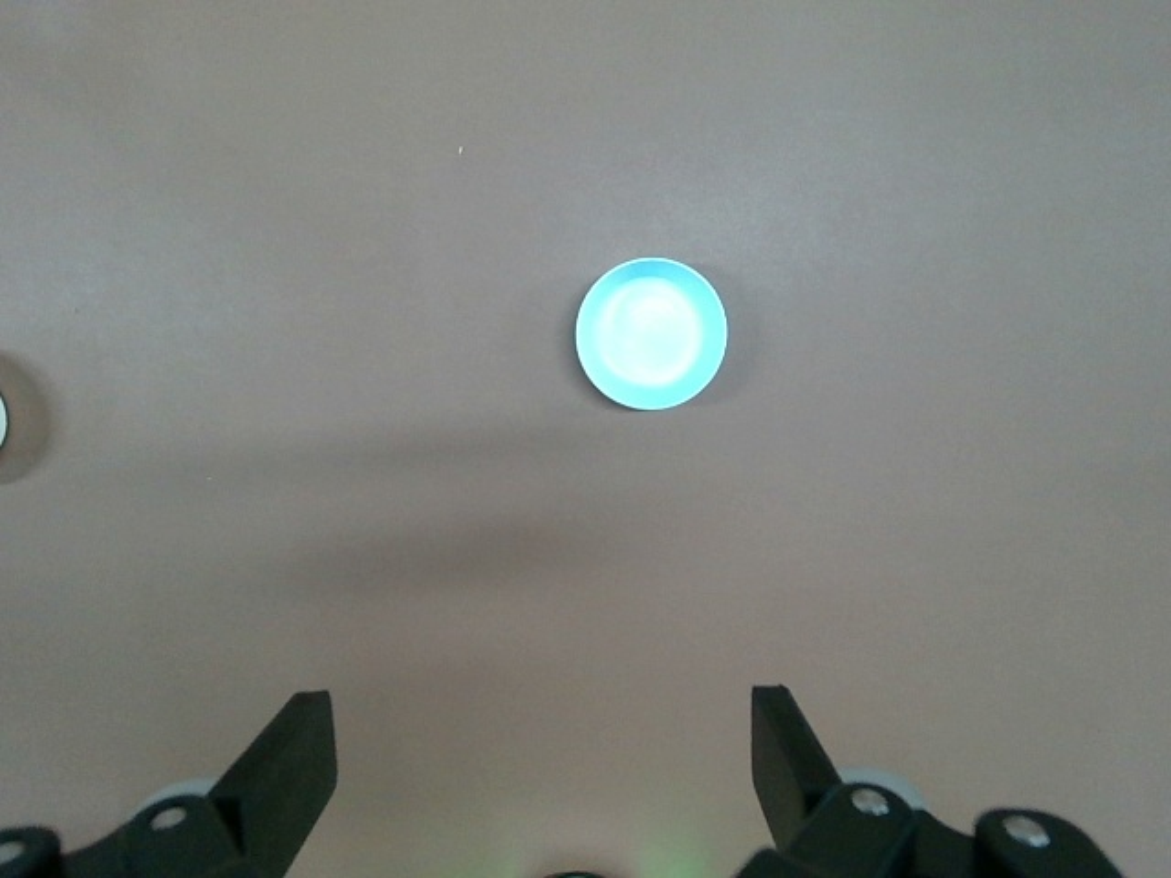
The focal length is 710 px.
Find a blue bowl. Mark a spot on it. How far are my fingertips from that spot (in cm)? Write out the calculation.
Where the fingertips would meet: pixel (543, 699), depth ≈ 16.4 cm
Blue bowl: pixel (652, 324), depth ≈ 58.9 cm
Ahead = object depth − fingertip depth = 58.9 − 16.4 = 42.5 cm
Right of the fingertips ≈ 6.2 cm
Down from the fingertips ≈ -15.7 cm
Distance = √(ahead² + right² + down²) = √(42.5² + 6.2² + (-15.7)²) = 45.7 cm
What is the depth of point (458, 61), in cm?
57.0
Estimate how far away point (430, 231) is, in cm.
59.3
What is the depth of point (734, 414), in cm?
61.4
